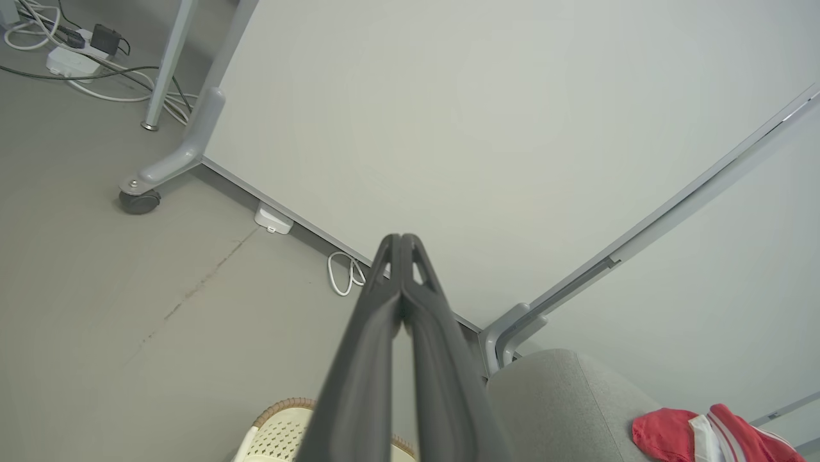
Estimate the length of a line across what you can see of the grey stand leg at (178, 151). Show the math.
Real size ≈ 29.7 cm
Edges: (125, 210), (224, 103)
Apparent size = sqrt((224 - 125)^2 + (210 - 103)^2) = 146 px
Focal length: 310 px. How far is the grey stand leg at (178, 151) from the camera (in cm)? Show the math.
Depth = focal length * real size / apparent size = 310 * 29.7 / 146 = 63.1 cm
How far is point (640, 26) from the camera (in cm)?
57.6
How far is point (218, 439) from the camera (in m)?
0.453
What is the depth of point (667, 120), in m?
0.655
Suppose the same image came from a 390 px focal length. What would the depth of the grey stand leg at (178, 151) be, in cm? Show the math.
Depth = focal length * real size / apparent size = 390 * 29.7 / 146 = 79.3 cm
